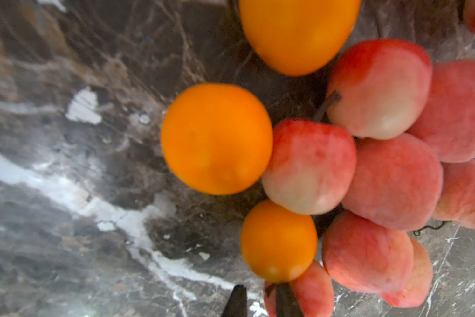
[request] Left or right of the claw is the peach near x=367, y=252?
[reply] Right
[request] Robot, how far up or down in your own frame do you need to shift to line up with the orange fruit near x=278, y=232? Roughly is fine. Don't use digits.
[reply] Three centimetres up
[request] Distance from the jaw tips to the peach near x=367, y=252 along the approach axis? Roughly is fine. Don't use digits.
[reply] One centimetre
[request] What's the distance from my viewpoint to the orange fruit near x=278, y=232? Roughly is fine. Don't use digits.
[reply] Eight centimetres
